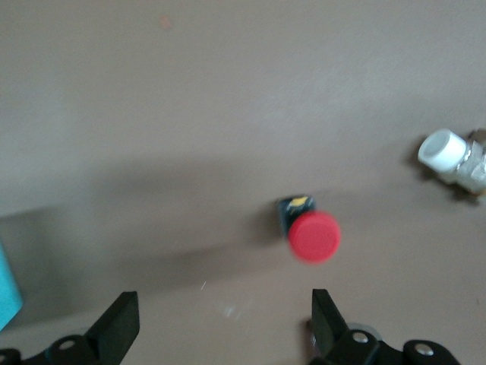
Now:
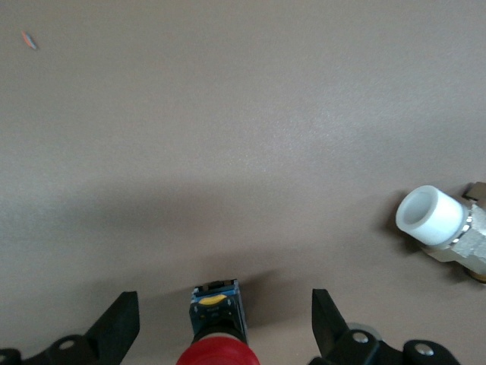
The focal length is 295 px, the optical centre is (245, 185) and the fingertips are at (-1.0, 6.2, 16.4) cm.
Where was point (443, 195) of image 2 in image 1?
[453, 136]
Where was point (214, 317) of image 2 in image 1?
[300, 212]
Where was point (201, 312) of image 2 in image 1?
[291, 210]
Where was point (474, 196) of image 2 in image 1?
[475, 137]
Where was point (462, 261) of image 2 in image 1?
[462, 183]
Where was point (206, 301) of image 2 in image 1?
[295, 201]
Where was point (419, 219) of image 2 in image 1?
[434, 153]
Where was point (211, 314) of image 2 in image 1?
[298, 211]
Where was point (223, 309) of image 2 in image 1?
[305, 208]
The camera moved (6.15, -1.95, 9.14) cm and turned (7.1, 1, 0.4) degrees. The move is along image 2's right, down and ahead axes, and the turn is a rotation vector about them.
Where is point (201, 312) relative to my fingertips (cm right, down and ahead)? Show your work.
Match in image 1: (291, 210)
Lens distortion: small
Corrected for the turn = (291, 210) rotated by (-7.1, -1, -0.4) degrees = (287, 247)
Disparity in x = 287 - 201 = 86 px
Pixels from centre = 287 - 245 = 42 px
Depth = (focal length × move right - pixels from centre × move ahead) / disparity = (295 × 6.15 - 42 × 9.14) / 86 = (1814.25 - 383.88) / 86 = 1430.37 / 86 = 16.6 cm
Right of the camera = (x - centre x) × depth / focal length = (201 - 245) × 16.6 / 295 = -2.5 cm
Down from the camera = (y - centre y) × depth / focal length = (312 - 185) × 16.6 / 295 = 7.1 cm
Offset = (right, down, depth) - fingertips = (-2.5, 7.1, 16.6) - (-1.0, 6.2, 16.4) = (-1.5, 0.9, 0.2) cm
Between the fingers? yes
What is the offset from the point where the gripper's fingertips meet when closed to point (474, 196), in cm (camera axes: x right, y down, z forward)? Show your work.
Match in image 1: (475, 137)
Lens distortion: small
Corrected for the turn = (475, 137) rotated by (-7.1, -1, -0.4) degrees = (464, 173)
Disparity in y = 173 - 196 = -23 px
Pixels from centre = 173 - 185 = -12 px
Depth = (focal length × move down - pixels from centre × move ahead) / disparity = (295 × (-1.95) - (-12) × 9.14) / (-23) = (-575.25 - (-109.68)) / (-23) = -465.57 / (-23) = 20.2 cm
Right of the camera ≈ 15.9 cm
Down from the camera ≈ 0.7 cm
Offset = (right, down, depth) - fingertips = (15.9, 0.7, 20.2) - (-1.0, 6.2, 16.4) = (16.9, -5.5, 3.8) cm
Between the fingers? no
